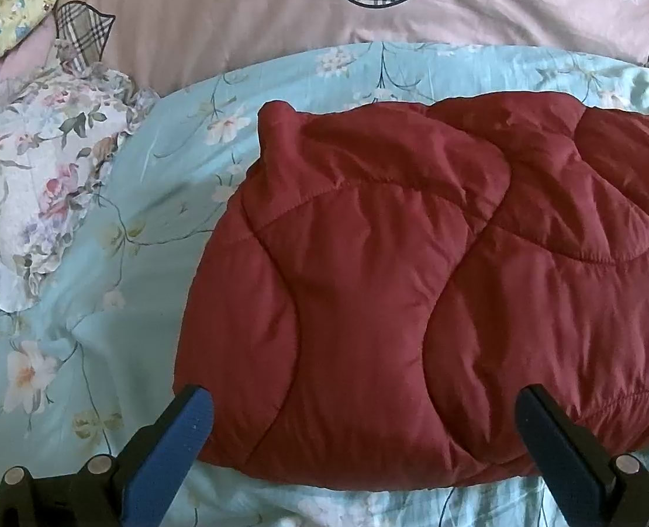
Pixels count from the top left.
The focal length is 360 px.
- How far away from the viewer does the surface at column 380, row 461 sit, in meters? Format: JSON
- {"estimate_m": 0.145}
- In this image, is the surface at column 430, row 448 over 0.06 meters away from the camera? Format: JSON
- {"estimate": true}
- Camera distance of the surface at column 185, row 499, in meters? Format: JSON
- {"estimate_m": 0.198}
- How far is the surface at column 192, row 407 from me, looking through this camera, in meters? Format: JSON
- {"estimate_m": 0.096}
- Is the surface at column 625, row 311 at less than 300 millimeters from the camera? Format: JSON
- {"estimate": true}
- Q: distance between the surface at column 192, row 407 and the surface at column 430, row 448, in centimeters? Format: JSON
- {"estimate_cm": 10.3}
